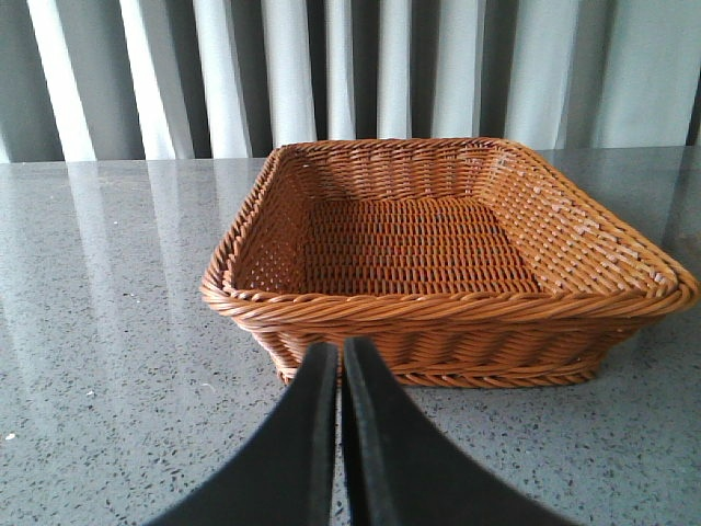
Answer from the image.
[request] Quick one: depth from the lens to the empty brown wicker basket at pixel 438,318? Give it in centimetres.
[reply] I'd say 24.2 cm.
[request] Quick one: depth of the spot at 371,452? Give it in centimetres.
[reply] I'd say 7.2 cm.
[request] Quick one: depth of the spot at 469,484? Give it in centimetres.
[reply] I'd say 6.4 cm.
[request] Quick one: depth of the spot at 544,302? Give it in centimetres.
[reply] I'd say 24.1 cm.
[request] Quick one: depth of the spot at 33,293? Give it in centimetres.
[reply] I'd say 40.4 cm.
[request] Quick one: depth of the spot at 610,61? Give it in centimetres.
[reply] I'd say 75.5 cm.
